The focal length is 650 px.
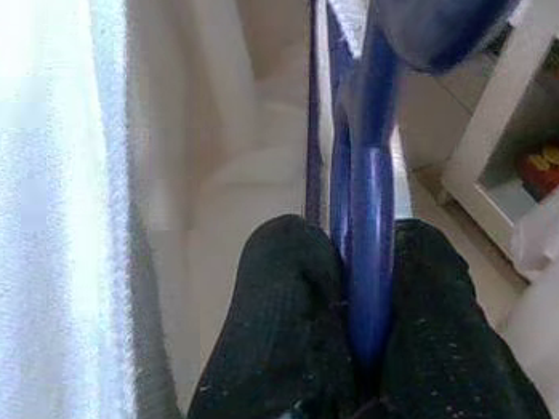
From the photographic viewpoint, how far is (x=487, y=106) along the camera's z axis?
3.205ft

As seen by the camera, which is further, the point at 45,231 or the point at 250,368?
the point at 45,231

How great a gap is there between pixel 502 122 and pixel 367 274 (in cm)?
95.7

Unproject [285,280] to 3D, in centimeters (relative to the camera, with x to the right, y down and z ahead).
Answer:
(0.1, 0.8, 7.3)

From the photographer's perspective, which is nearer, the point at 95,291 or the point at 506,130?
the point at 95,291

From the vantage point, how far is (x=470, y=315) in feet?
0.225

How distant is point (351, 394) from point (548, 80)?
0.932m

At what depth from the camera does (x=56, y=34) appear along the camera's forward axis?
0.325 ft

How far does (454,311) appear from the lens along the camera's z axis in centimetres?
6.9

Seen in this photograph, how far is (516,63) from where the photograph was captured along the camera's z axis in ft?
2.965

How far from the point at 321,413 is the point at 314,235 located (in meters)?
0.028

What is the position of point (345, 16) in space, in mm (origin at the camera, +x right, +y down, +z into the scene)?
(10, -30, 98)

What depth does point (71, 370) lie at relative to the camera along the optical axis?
8.1 centimetres

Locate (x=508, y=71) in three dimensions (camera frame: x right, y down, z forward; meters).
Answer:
(0.336, -0.204, 0.918)

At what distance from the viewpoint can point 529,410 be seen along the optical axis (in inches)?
2.38

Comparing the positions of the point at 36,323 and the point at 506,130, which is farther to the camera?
the point at 506,130

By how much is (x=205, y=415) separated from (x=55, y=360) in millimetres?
29

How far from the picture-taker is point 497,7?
0.053 metres

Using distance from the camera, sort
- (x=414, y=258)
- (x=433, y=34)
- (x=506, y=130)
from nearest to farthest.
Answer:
(x=433, y=34)
(x=414, y=258)
(x=506, y=130)

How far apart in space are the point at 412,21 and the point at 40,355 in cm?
6.1

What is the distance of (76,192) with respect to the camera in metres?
0.089

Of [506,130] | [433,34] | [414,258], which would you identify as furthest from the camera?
[506,130]
